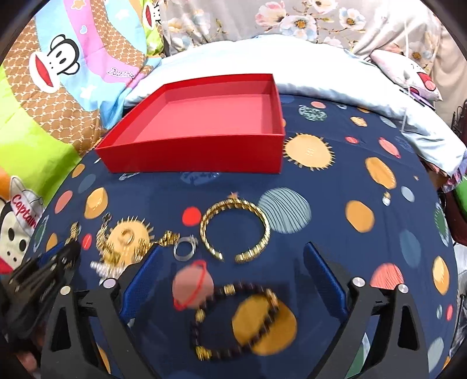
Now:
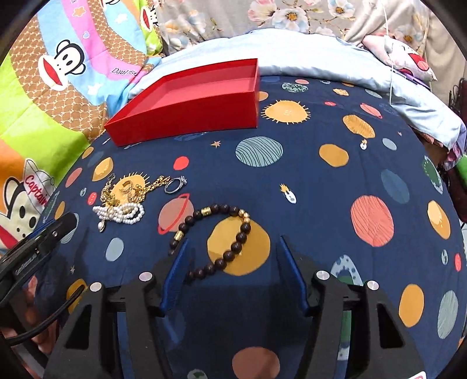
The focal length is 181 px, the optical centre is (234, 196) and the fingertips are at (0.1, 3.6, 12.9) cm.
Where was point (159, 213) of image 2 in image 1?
[172, 282]
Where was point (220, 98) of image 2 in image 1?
[240, 138]
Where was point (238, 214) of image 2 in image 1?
[265, 295]
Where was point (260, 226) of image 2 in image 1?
[287, 306]
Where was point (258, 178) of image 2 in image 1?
[285, 249]
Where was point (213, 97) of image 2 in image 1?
[233, 136]
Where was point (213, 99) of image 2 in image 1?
[232, 138]
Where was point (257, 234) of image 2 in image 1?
[284, 316]
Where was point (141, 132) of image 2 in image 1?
[140, 160]
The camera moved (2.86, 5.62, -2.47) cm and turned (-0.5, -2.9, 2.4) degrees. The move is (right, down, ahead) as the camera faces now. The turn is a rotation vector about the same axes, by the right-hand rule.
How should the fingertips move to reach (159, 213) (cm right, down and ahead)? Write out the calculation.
In image 1: (172, 282)
Lens distortion: too large to triangulate
Depth ≈ 15.8 cm
Right of the camera ≈ -7.0 cm
Down from the camera ≈ 1.6 cm
Offset = (right, down, depth) - fingertips = (-7.0, 1.6, 15.8) - (0.1, 3.6, 12.9) = (-7.1, -2.0, 2.9) cm
Between the fingers? no
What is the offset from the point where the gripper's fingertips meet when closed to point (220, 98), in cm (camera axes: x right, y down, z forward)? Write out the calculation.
In image 1: (240, 138)
Lens distortion: too large to triangulate
Depth ≈ 18.1 cm
Right of the camera ≈ -1.6 cm
Down from the camera ≈ -10.9 cm
Offset = (right, down, depth) - fingertips = (-1.6, -10.9, 18.1) - (0.1, 3.6, 12.9) = (-1.7, -14.5, 5.2) cm
Between the fingers? no
